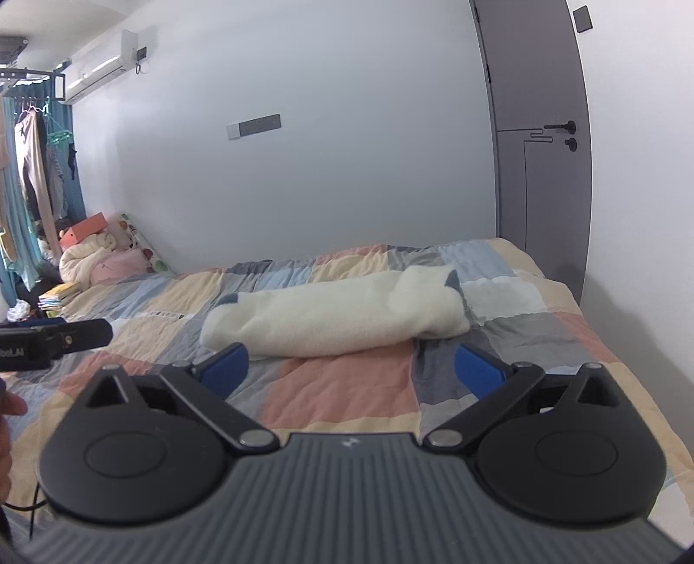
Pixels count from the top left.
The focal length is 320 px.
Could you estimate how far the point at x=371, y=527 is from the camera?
0.1 feet.
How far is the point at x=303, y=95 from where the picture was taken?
5.6 feet.
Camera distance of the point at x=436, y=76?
5.4 feet.
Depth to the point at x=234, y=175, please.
6.2 feet.
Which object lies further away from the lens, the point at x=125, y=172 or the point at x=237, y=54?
The point at x=125, y=172.
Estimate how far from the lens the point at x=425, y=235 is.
6.6 feet.
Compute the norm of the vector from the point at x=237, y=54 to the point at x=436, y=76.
4.0 feet.
